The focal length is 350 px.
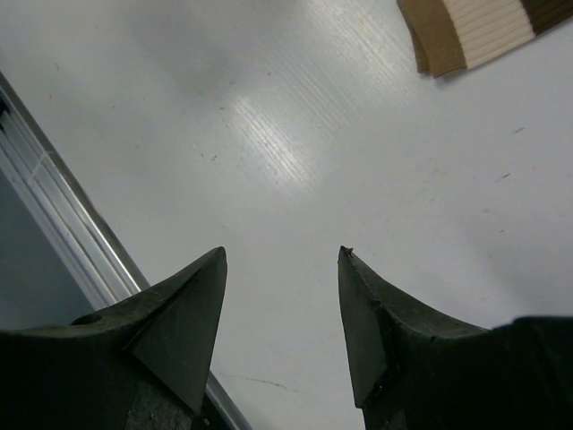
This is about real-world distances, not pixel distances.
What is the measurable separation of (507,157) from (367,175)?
11.0 cm

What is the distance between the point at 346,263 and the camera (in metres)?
0.128

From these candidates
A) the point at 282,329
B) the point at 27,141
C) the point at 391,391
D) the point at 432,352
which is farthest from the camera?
the point at 27,141

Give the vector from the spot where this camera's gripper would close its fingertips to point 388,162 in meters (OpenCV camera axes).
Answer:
(0.088, -0.063, 0.158)

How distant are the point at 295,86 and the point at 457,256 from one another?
0.209 m

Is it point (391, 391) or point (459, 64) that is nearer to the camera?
point (391, 391)

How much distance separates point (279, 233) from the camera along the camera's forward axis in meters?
0.357

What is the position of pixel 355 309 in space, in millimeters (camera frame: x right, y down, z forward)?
(18, 28, 104)

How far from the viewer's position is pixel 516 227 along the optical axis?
0.276 m

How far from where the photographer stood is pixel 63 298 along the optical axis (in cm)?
48.2

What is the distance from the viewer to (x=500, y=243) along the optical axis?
282 millimetres

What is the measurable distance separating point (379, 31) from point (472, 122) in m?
0.108

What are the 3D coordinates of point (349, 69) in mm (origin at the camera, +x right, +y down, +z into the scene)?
(49, -126, 308)

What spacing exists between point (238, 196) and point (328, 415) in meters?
0.247

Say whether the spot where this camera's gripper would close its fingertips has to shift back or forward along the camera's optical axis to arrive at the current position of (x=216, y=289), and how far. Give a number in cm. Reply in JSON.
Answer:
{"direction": "back", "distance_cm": 1.9}

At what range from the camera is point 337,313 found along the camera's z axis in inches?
13.60

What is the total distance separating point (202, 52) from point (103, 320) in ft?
1.141

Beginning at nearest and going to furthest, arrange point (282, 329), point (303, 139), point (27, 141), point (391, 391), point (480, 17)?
point (391, 391) → point (480, 17) → point (303, 139) → point (282, 329) → point (27, 141)

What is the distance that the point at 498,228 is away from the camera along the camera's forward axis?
0.281 meters

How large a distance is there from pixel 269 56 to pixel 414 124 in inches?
5.93

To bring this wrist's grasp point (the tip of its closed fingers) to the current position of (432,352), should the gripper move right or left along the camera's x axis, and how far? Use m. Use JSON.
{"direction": "right", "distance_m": 0.024}

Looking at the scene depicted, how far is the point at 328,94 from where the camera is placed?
0.318 meters

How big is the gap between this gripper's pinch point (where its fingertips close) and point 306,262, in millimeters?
204

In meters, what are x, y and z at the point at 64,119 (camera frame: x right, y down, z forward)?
(-0.301, -0.122, 0.456)

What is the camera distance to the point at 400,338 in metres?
0.063

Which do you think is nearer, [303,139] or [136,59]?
[303,139]

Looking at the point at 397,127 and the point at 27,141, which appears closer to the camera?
the point at 397,127
